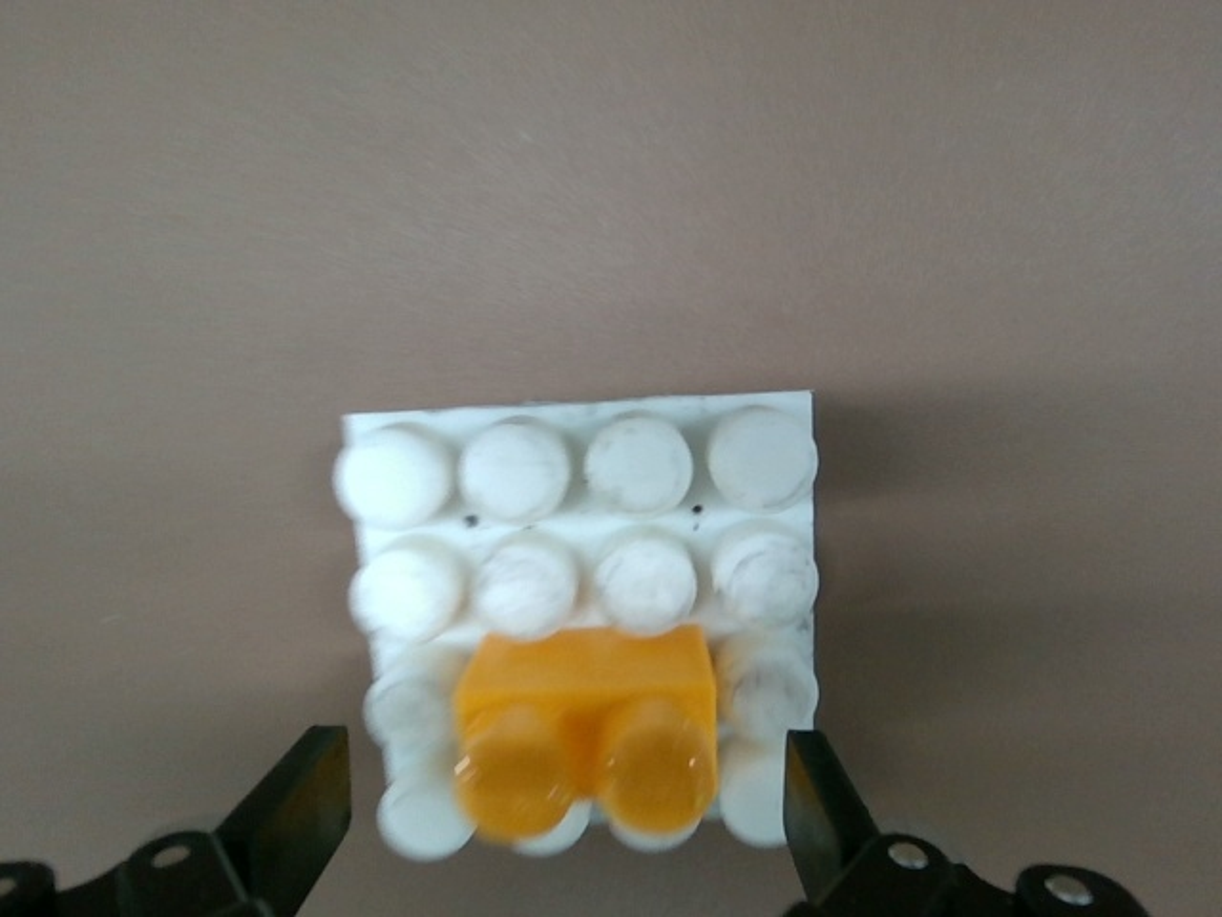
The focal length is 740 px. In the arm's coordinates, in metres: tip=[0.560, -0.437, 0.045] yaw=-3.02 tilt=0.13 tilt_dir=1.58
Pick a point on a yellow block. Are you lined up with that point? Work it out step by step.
Yellow block: pixel (600, 711)
Spot straight below the gripper: (574, 713)
Gap right in the picture ~ 0.006 m
Gap up in the picture ~ -0.001 m
Picture right, in the arm's axes = (cos(yaw), sin(yaw)) = (cos(-3.02), sin(-3.02)) = (-0.993, -0.121)
Picture up, in the arm's axes = (-sin(yaw), cos(yaw)) = (0.121, -0.993)
Move = gap right * picture right + gap up * picture up = 0.006 * (-0.993, -0.121) + (-0.001) * (0.121, -0.993) = (-0.006, 0.000) m
Target = tip + move = (0.560, -0.437) + (-0.006, 0.000) = (0.554, -0.437) m
Length of the move = sqrt((-0.006)**2 + 0.000**2) = 0.006 m
Lined up (within 0.02 m)? 0.006 < 0.02, so yes
